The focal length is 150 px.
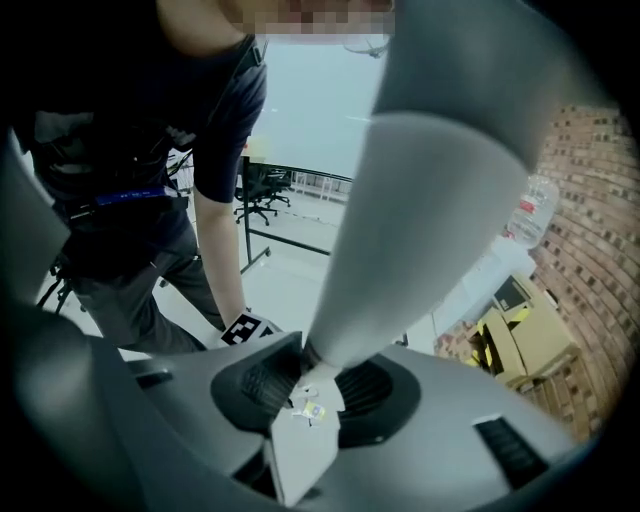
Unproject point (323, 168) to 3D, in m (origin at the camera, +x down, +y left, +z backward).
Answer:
(-0.417, -0.024, -0.688)

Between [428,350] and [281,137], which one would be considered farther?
[428,350]

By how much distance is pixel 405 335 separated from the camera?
82.3cm

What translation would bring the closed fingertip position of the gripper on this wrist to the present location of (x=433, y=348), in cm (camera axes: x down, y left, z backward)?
(64.0, -83.8, -72.0)

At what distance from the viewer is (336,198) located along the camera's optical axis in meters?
3.648

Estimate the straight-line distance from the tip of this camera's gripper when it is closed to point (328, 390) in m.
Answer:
0.808

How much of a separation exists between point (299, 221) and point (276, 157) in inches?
61.14

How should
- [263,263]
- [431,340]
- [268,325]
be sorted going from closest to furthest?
[268,325], [431,340], [263,263]

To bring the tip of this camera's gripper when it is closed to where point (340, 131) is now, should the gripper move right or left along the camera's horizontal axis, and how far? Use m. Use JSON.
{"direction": "right", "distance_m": 0.108}

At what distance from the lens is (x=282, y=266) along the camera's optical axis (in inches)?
53.02

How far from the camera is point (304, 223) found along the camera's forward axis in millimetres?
2239

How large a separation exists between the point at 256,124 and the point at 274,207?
6.553ft

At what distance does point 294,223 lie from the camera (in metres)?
2.180

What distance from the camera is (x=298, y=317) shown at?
0.944 m

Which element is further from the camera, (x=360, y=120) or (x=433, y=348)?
(x=433, y=348)

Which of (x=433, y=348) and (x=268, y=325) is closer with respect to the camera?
(x=268, y=325)

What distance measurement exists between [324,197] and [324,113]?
10.629 ft

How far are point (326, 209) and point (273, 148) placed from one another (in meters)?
2.381

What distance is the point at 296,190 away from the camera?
11.961 feet

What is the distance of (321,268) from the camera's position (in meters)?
1.414

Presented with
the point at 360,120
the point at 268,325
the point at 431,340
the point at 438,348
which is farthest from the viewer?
the point at 431,340

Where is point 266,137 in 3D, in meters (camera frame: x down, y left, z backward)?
(-0.622, 0.280, -0.672)

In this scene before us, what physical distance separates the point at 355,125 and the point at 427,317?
4.785ft

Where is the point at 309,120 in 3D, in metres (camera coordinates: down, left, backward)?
(-0.637, 0.044, -0.588)

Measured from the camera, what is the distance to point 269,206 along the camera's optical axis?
7.976 ft

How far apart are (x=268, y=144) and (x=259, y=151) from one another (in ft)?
0.201

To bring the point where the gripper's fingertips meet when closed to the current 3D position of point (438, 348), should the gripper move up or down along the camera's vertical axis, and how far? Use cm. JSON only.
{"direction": "down", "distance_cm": 61.4}
